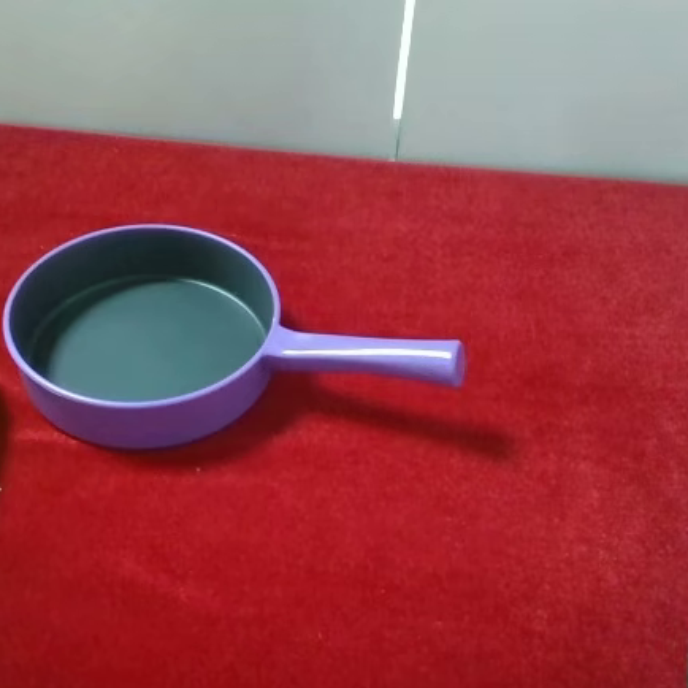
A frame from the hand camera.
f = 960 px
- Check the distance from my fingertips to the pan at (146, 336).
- 440 millimetres.
